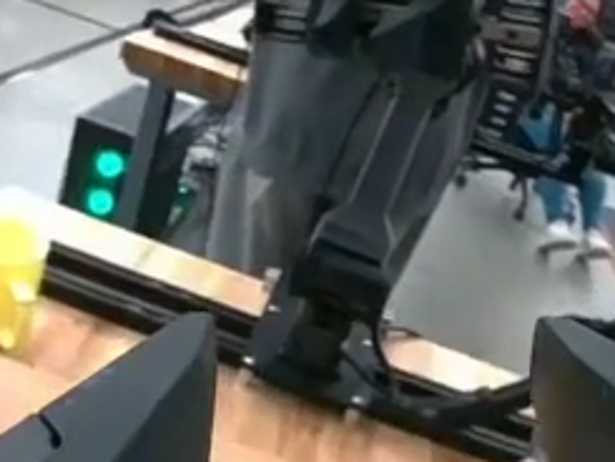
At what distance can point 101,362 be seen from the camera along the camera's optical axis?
730 mm

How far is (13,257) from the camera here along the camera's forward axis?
0.658 metres

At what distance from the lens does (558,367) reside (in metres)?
0.098

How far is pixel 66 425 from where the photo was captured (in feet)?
0.239

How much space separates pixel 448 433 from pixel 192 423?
0.718 meters

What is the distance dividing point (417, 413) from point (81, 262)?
37.2cm

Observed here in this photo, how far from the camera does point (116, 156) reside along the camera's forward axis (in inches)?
88.98

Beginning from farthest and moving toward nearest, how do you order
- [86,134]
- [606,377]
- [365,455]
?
[86,134] → [365,455] → [606,377]

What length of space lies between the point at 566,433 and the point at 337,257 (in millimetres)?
636

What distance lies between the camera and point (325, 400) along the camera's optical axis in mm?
766

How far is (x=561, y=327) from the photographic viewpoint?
3.94 inches

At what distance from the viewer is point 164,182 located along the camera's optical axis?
223.2 centimetres

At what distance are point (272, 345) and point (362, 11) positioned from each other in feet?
1.232

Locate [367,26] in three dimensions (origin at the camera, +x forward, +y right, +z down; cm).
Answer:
(53.5, 4.0, -13.5)

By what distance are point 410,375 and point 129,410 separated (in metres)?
0.741

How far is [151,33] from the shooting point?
1942 millimetres

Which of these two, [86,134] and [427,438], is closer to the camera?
[427,438]

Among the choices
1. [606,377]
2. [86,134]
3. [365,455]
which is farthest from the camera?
[86,134]

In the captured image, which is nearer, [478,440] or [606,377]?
[606,377]

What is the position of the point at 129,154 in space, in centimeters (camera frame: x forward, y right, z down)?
(222.0, -48.5, -21.0)

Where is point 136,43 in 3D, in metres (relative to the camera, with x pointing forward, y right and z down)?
(1.825, -0.384, -0.421)

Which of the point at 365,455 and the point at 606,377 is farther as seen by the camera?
the point at 365,455

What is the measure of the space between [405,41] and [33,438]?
47.7cm
